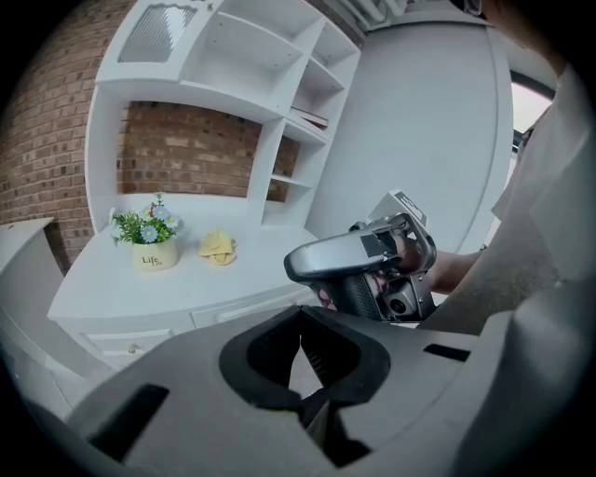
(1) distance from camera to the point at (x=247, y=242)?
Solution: 53.1 centimetres
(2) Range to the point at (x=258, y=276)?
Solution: 39.7 centimetres
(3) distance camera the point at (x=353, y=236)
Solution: 11.4 centimetres
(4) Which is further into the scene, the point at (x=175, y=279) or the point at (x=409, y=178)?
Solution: The point at (x=409, y=178)
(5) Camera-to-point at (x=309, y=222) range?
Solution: 111.5 centimetres
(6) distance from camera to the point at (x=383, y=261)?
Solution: 11.0 centimetres
